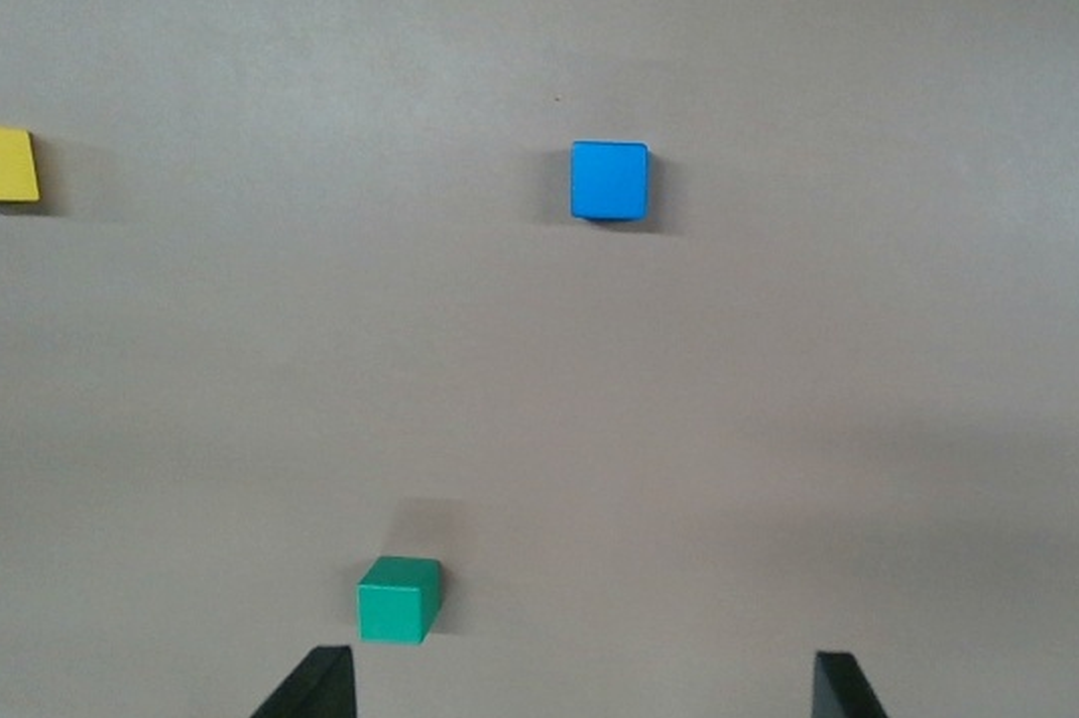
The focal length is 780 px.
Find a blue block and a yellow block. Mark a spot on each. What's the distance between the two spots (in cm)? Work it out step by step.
Blue block: at (610, 180), depth ≈ 52.0 cm
Yellow block: at (11, 166), depth ≈ 55.4 cm
Gap in the image plane ≈ 43.2 cm
Depth gap = 55.4 − 52.0 = 3.4 cm
Total distance = √(gap in the image plane² + depth gap²) = √(43.2² + 3.4²) = 43.3 cm
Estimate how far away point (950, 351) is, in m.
0.594
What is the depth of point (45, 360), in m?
0.606
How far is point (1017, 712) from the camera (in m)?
0.663
